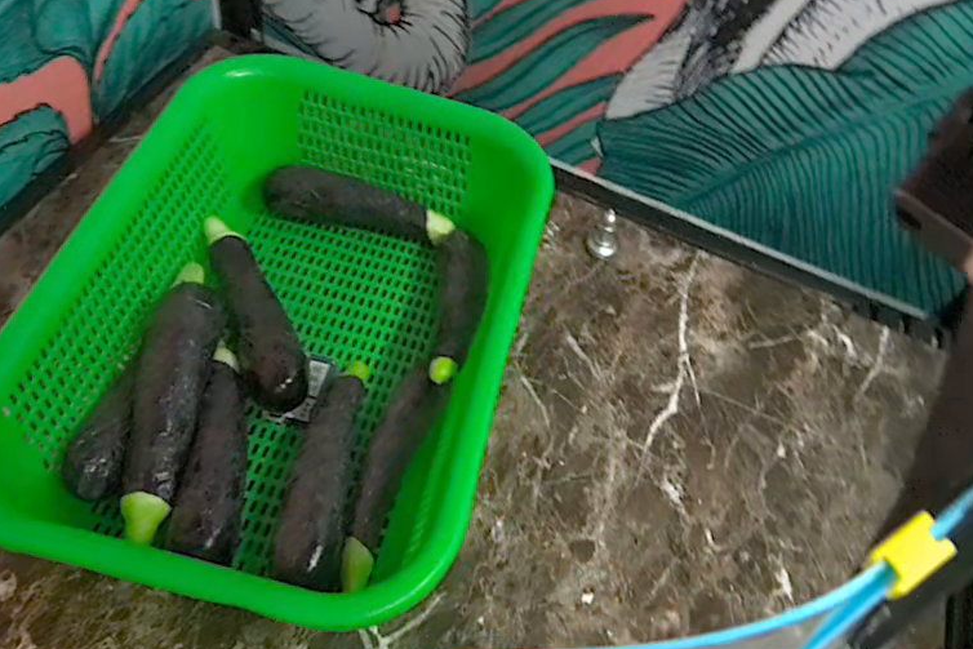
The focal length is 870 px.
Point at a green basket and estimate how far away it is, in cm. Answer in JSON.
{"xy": [256, 115], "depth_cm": 65.3}
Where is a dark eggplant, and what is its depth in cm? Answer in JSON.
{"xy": [265, 330], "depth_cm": 56.5}
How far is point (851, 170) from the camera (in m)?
0.734
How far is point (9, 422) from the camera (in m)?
0.461
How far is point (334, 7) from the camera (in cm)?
83.4
